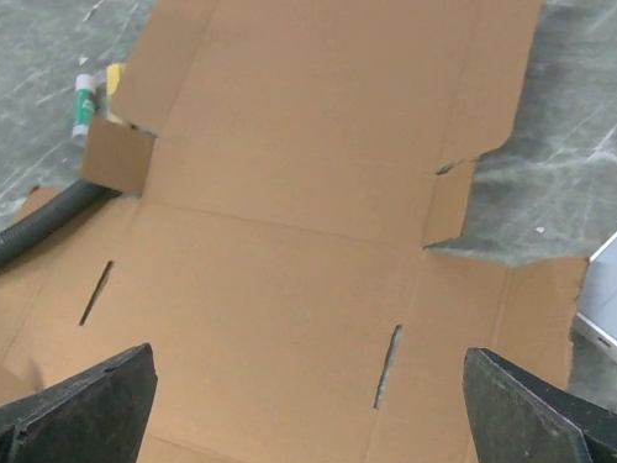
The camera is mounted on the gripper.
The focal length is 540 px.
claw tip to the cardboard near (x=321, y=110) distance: 34.7cm
